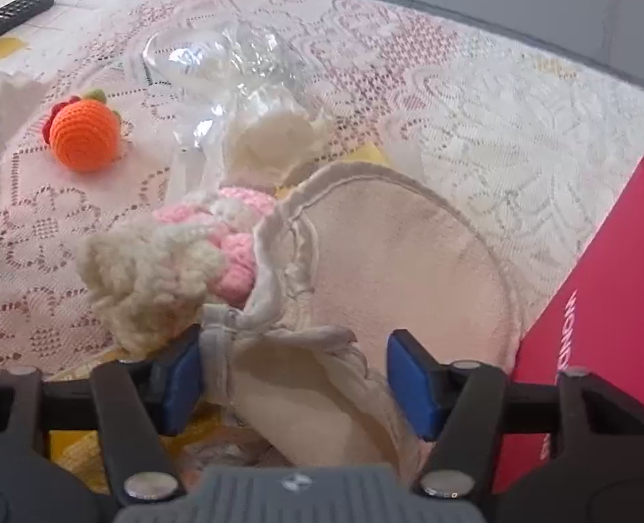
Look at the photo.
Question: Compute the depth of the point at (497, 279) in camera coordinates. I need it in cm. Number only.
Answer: 24.0

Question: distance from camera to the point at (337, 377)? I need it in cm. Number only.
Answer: 14.4

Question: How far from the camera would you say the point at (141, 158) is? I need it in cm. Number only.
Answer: 27.9

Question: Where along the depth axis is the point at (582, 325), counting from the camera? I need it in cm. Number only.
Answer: 15.1

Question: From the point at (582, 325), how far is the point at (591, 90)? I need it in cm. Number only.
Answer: 34.7

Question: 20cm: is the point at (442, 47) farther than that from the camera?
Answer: yes

